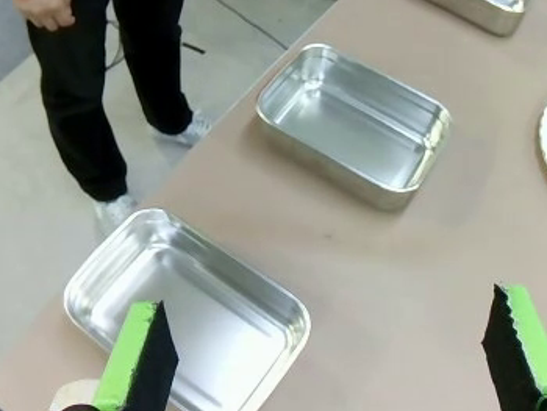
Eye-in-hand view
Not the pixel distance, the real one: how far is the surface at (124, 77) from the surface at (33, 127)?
About 0.34 metres

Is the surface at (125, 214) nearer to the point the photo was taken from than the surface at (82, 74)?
No

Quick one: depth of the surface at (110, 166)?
About 1.36 metres

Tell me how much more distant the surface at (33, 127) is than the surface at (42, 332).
About 1.19 metres

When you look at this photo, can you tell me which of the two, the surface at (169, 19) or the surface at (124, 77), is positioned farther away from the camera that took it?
The surface at (124, 77)

